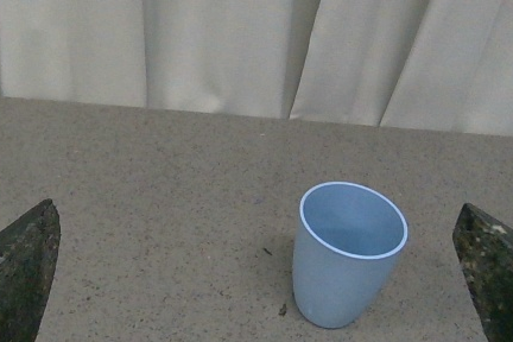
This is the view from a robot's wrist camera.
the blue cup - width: 7 cm.
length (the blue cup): 11 cm.
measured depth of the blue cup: 40 cm.
